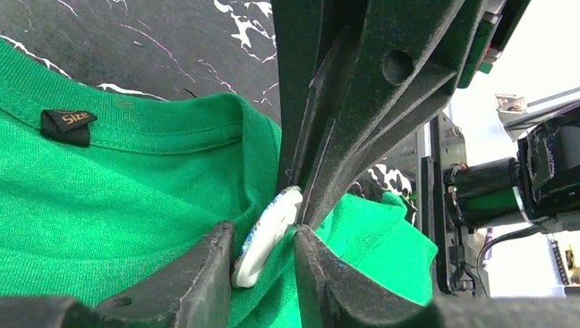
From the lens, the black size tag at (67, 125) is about 5.3 inches away.
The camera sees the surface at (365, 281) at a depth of 3.6 inches.
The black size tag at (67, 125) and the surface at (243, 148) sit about 2.8 inches from each other.
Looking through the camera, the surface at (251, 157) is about 6.8 inches away.
